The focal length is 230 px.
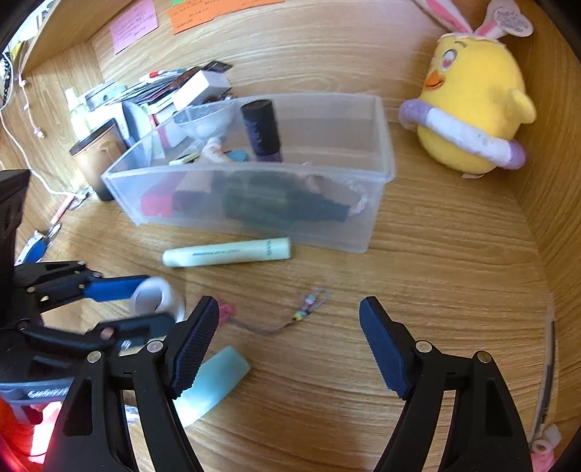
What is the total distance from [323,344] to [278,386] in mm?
38

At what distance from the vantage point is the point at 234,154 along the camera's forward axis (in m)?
0.246

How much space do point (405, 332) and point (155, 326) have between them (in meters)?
0.138

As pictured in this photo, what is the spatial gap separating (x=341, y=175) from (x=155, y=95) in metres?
0.339

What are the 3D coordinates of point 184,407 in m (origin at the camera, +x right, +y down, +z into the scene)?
(-0.062, 0.100, 0.095)

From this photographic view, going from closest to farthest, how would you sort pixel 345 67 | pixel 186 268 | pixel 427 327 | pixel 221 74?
pixel 427 327
pixel 186 268
pixel 345 67
pixel 221 74

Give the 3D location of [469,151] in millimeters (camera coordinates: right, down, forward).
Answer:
(155, -74, 144)

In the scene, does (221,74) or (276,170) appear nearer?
(276,170)

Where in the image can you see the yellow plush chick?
(474, 118)

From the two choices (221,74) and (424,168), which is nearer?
(424,168)

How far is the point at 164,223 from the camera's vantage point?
0.219 m

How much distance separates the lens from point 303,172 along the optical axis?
0.120 meters

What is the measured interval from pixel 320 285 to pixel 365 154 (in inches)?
6.96

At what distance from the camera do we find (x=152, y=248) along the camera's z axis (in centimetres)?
20.1

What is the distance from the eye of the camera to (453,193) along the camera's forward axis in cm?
19.6

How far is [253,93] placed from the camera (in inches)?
13.21

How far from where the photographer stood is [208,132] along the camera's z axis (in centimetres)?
29.5

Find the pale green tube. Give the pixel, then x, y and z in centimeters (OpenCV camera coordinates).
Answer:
[226,252], at (-4.8, 1.2, 16.7)

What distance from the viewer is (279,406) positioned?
0.105 metres
